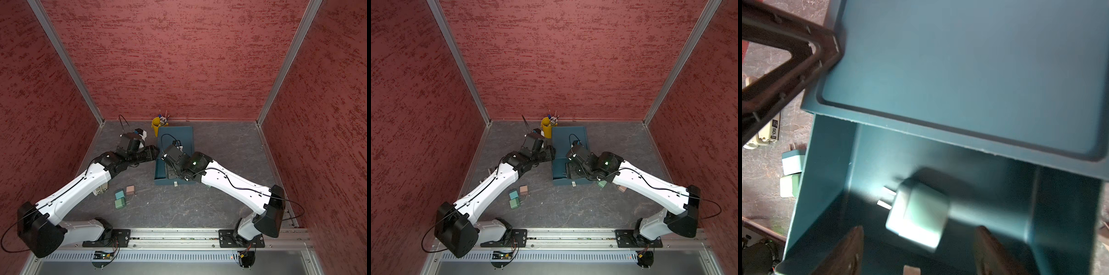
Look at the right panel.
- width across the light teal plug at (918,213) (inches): 2
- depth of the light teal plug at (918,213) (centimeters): 13
